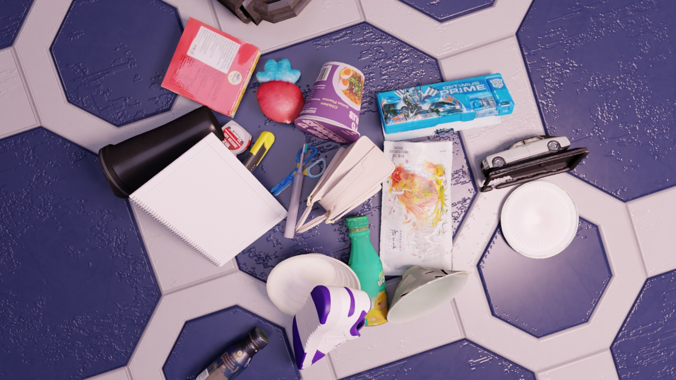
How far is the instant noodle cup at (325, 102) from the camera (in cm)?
90.1
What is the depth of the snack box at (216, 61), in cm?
92.8
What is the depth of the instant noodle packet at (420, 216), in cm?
94.6
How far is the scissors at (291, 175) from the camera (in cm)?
95.6
